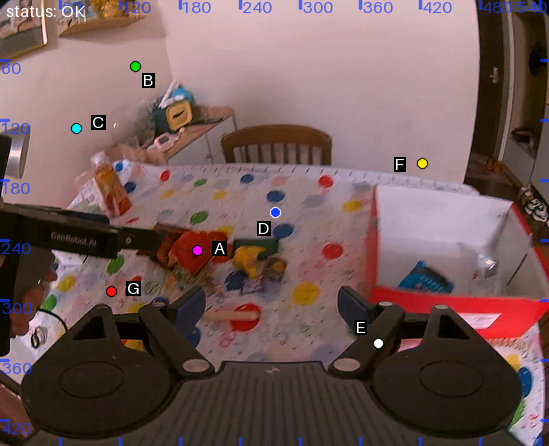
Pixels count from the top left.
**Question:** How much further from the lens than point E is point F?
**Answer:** 105.6 cm.

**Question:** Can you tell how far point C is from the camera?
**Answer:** 71.2 cm.

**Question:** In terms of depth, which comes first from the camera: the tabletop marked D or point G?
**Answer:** Point G.

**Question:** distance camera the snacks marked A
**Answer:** 39.8 cm.

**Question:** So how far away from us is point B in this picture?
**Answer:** 92.8 cm.

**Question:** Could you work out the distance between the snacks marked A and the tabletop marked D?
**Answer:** 19.4 cm.

